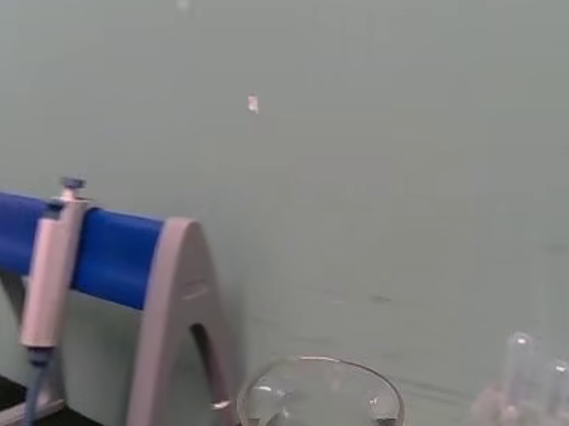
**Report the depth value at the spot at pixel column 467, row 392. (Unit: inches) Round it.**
16 in

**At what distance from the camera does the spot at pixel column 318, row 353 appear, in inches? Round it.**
19 in

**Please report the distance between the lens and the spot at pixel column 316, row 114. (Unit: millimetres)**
460 mm

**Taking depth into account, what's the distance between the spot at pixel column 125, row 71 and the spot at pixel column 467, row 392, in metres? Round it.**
0.42 m

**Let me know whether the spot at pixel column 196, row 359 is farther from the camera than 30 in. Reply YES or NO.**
NO

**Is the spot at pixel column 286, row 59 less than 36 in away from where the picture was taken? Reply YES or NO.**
YES

